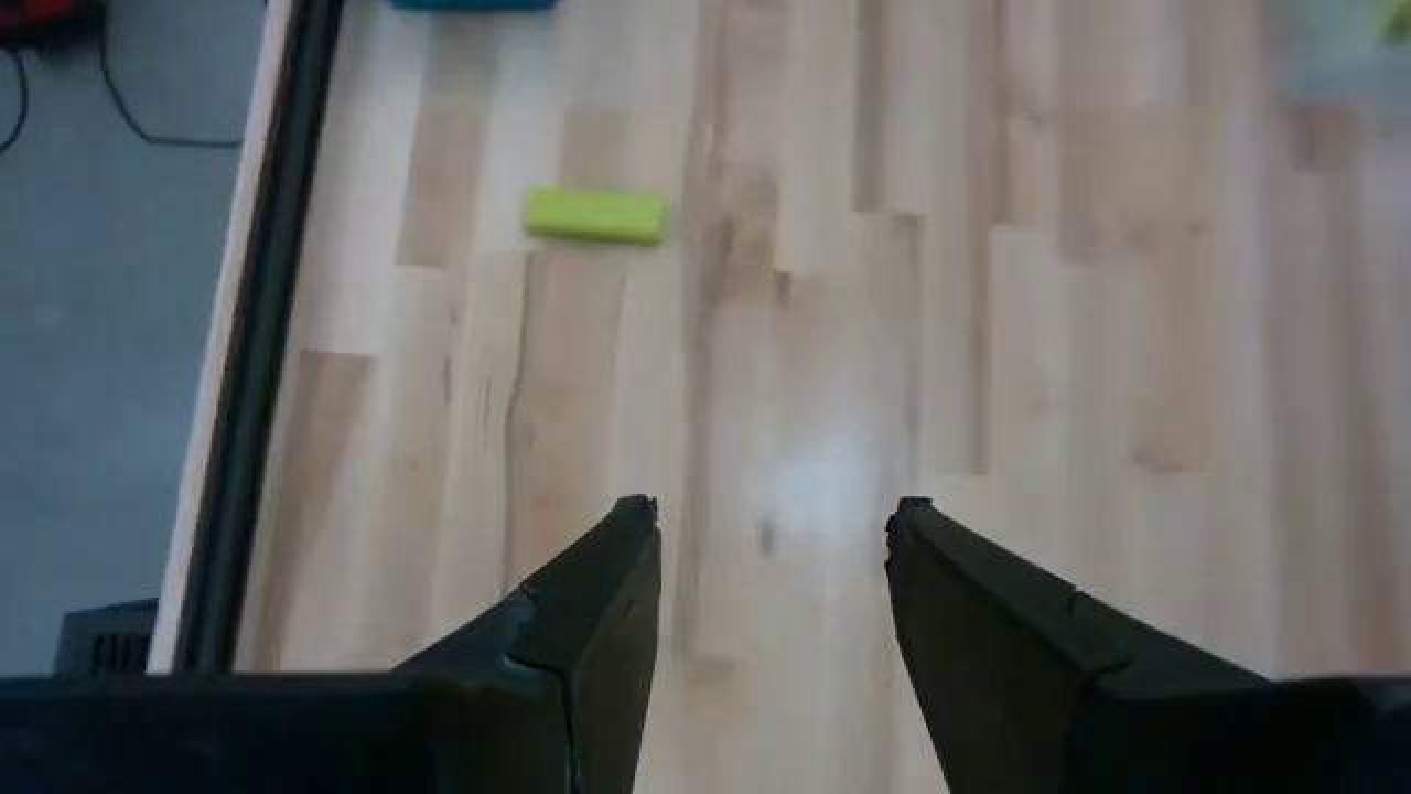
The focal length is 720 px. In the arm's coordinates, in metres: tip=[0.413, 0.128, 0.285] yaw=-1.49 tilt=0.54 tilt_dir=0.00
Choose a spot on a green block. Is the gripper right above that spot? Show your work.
Green block: pixel (565, 212)
Spot straight below the gripper: (708, 537)
Offset right in the image ≈ -0.082 m
Offset up in the image ≈ 0.181 m
Image right, in the arm's axes = (cos(yaw), sin(yaw)) = (cos(-1.49), sin(-1.49)) = (0.081, -0.997)
Image up, in the arm's axes = (-sin(yaw), cos(yaw)) = (0.997, 0.081)
Move = offset right · image right + offset up · image up = -0.082 · (0.081, -0.997) + 0.181 · (0.997, 0.081) = (0.174, 0.096) m
New position = tip + move = (0.413, 0.128) + (0.174, 0.096) = (0.587, 0.224) m
Length of the move = √(0.174² + 0.096²) = 0.199 m
Lined up (within 0.02 m)? 0.199 ≥ 0.02, so no
